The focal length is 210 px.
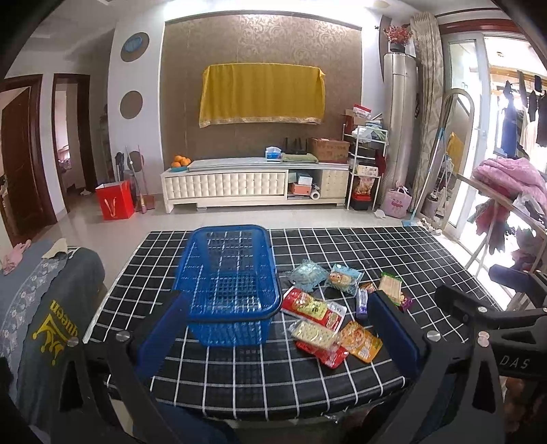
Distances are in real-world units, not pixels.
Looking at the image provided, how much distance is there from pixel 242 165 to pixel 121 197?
47.57 inches

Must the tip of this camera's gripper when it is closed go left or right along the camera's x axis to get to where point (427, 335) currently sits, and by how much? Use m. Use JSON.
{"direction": "right", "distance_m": 0.063}

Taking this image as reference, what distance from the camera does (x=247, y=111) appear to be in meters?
1.702

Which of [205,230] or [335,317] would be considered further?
[205,230]

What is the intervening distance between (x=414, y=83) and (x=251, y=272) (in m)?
2.276

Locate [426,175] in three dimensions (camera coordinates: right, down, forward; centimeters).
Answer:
(152.1, -53.7, 168.4)

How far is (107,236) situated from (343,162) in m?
2.274

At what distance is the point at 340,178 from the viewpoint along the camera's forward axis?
1863 millimetres

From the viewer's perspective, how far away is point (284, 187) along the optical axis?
1.841 meters

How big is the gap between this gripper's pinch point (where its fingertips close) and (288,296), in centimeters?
33.5

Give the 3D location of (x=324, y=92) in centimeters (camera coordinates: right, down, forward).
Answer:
(44.5, -128.5, 163.5)

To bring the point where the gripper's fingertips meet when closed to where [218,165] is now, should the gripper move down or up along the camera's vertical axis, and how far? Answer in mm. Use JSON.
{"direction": "up", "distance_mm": 582}

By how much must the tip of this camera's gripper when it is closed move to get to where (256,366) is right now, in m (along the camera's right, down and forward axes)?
(-0.035, 0.209, 0.180)

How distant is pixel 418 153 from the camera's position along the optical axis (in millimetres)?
1734

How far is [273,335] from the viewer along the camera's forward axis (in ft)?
1.228

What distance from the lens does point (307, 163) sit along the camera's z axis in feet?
5.777

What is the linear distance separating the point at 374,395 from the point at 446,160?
9.220 feet

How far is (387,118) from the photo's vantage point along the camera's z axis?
1.655 metres

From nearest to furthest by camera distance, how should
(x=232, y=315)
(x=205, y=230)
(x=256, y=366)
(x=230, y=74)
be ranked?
(x=232, y=315)
(x=256, y=366)
(x=205, y=230)
(x=230, y=74)

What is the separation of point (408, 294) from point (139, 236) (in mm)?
1773

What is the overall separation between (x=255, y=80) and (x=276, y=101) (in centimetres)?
28.7

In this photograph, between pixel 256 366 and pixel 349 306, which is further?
pixel 349 306

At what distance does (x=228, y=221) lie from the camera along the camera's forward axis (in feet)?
5.543

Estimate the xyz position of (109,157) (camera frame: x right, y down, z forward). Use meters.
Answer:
(-2.637, -1.123, 2.368)

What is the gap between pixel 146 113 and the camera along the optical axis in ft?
5.182

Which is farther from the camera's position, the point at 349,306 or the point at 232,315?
the point at 349,306

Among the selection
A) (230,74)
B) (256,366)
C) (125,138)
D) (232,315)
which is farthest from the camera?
(125,138)
